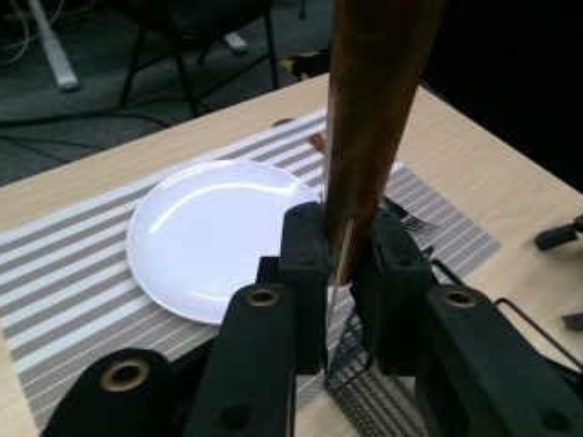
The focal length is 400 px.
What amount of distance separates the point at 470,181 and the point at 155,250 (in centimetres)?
38.4

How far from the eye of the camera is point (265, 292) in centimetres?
7.2

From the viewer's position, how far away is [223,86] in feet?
5.41

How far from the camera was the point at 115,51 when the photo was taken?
1.78 metres

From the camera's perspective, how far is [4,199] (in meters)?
0.42

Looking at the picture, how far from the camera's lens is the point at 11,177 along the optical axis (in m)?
1.28

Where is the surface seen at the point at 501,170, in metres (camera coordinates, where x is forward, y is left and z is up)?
(0.513, -0.280, 0.064)

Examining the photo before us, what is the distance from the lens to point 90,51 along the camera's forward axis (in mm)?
1767

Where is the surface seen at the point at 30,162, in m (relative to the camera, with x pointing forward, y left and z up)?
(1.324, 0.858, 0.183)

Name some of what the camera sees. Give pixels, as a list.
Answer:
- wood-handled knife (370,117)

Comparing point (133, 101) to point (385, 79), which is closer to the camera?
point (385, 79)

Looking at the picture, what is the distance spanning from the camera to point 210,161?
0.48 meters

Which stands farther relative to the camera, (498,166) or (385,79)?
(498,166)

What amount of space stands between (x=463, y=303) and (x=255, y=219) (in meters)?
0.36

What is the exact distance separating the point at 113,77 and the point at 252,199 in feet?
4.94

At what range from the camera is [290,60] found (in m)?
1.83

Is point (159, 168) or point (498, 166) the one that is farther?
point (498, 166)

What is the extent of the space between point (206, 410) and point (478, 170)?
1.754 feet
